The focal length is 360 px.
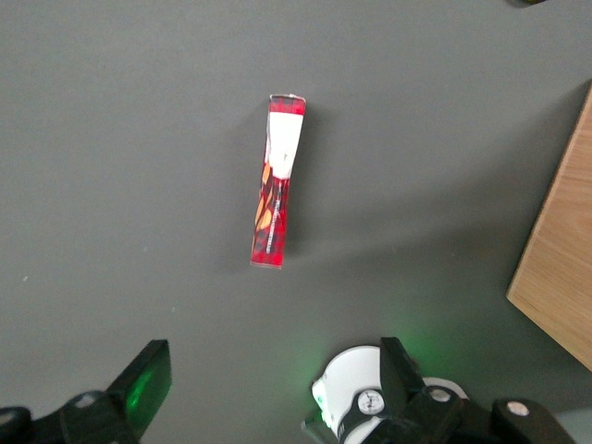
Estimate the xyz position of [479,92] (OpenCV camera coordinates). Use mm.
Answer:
(252, -188, 498)

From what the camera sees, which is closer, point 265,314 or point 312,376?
point 265,314

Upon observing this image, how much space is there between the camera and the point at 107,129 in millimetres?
504

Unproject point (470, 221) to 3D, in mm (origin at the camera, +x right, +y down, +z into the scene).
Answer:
(269, -8, 560)

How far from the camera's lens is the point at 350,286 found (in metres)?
0.59

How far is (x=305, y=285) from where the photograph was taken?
58.9cm

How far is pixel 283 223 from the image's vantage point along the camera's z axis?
0.44 metres

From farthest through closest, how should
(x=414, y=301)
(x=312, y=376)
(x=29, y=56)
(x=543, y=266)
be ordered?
(x=312, y=376)
(x=414, y=301)
(x=543, y=266)
(x=29, y=56)

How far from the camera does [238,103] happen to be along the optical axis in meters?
0.50

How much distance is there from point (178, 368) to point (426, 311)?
44.7 cm

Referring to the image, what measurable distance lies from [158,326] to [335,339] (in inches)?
11.96

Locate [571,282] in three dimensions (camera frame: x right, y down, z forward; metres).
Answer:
(0.361, 0.074, 0.473)

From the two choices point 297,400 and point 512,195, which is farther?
point 297,400

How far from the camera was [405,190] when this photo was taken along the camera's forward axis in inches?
21.28

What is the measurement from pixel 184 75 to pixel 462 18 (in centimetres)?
37.7

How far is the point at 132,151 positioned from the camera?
1.687ft

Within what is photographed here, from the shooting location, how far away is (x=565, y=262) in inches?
19.18

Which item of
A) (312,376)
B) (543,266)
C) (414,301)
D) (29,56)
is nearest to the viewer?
(29,56)

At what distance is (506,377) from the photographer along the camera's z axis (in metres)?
0.66

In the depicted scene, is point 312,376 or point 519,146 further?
point 312,376

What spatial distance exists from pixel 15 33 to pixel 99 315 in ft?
1.39

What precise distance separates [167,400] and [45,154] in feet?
1.53

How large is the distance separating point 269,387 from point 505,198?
513mm
